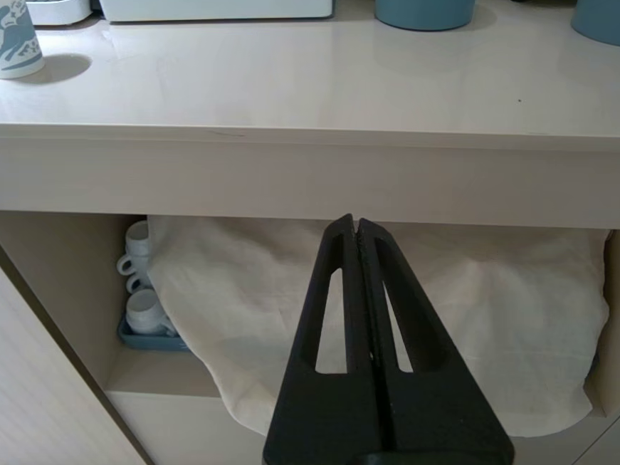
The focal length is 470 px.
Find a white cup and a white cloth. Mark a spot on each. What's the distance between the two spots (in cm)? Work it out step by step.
White cup: pixel (146, 315), depth ~ 77.1 cm
White cloth: pixel (510, 278), depth ~ 65.6 cm
Offset across the image ~ 56.1 cm
Depth offset = 77.1 - 65.6 = 11.5 cm
Total distance = sqrt(offset across the image**2 + depth offset**2) = sqrt(56.1**2 + 11.5**2) = 57.3 cm
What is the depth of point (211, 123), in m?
0.391
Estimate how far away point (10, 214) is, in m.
0.538
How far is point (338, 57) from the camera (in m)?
0.486
